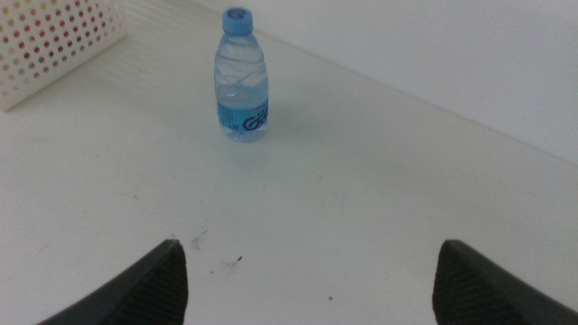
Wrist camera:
required lateral move for the bottle: Left.
end effector approach offset of the bottle: 0.365 meters.
